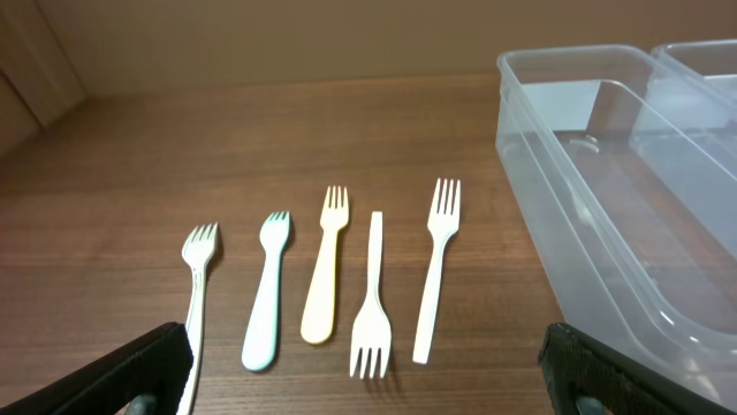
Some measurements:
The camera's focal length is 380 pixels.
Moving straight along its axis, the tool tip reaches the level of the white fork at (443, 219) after 22.8 centimetres.
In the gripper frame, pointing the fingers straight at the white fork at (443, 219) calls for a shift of 6.8 centimetres right and 8.5 centimetres down.
